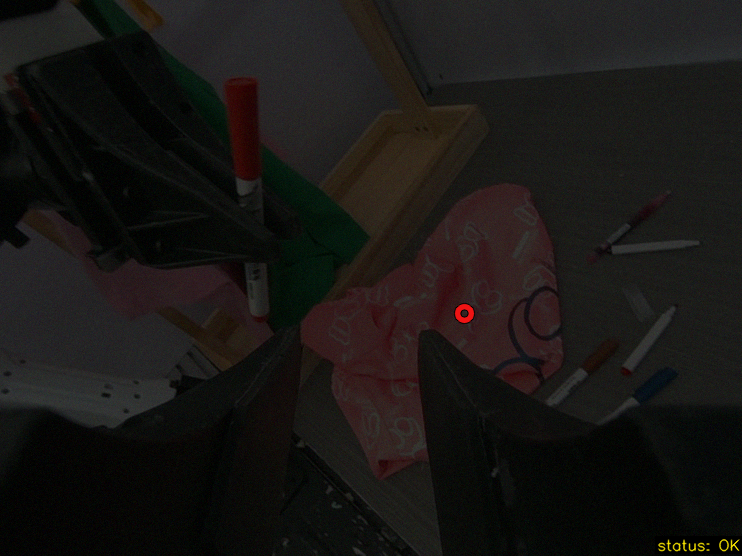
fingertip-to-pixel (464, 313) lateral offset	right by 11 centimeters
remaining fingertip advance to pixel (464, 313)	21 centimeters
